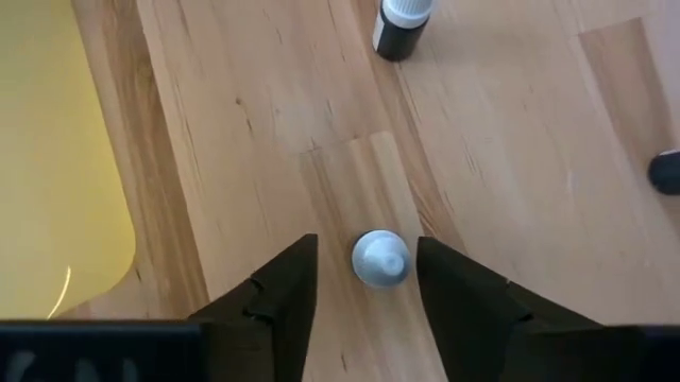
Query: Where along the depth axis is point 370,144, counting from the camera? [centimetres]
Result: 14 centimetres
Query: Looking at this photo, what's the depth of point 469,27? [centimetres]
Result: 15 centimetres
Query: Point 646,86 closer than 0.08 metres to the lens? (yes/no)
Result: no
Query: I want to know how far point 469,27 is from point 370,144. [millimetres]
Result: 69 millimetres
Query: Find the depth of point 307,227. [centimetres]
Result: 14 centimetres
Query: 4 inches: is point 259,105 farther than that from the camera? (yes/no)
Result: yes
